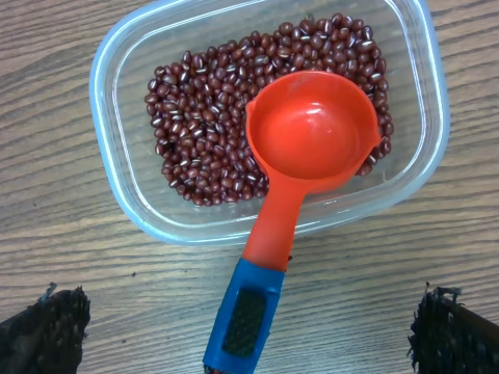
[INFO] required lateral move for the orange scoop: Right.
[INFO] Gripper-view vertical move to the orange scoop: Up.
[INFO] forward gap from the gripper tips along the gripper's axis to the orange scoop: 11.2cm.
